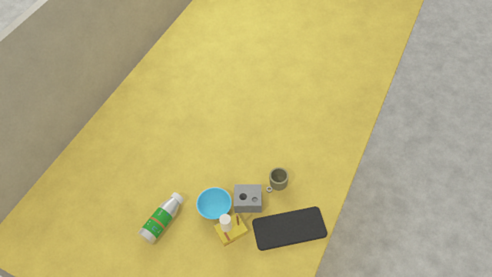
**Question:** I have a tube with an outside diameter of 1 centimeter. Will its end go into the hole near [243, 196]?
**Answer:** yep

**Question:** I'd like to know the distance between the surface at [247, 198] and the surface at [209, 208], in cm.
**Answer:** about 10 centimeters

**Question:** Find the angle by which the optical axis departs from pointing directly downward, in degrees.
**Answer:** about 35 deg

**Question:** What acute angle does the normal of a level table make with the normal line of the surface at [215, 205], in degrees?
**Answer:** about 0 deg

